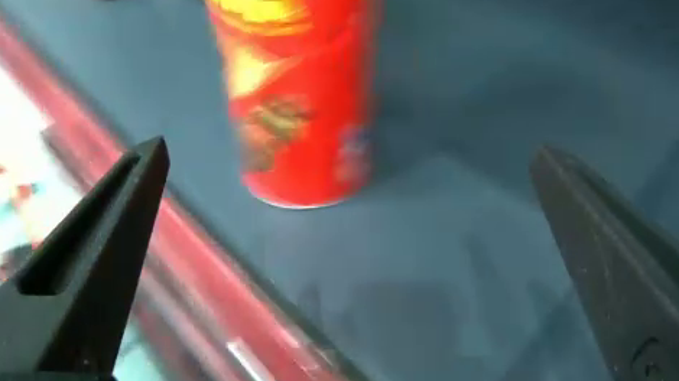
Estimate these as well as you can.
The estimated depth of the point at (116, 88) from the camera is thirty-three centimetres.
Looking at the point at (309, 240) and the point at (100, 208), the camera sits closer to the point at (100, 208).
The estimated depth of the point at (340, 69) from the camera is nineteen centimetres.
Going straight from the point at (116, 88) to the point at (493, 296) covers twenty-eight centimetres.
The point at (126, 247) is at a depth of nine centimetres.
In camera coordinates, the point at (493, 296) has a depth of twenty-two centimetres.
